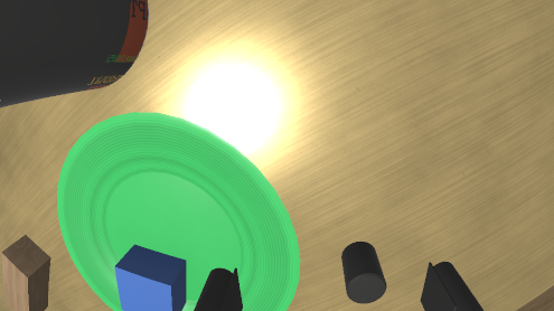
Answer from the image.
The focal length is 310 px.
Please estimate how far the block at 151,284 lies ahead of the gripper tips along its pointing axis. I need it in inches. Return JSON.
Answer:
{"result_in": 1.6}
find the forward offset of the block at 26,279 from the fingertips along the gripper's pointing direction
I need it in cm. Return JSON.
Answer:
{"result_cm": 4.4}
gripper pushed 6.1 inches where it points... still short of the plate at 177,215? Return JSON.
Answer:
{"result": false}
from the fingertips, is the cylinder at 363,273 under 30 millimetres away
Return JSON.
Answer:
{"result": false}
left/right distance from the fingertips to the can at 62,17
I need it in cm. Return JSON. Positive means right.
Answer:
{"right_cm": -9.6}
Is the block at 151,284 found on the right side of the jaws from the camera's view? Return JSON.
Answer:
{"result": false}
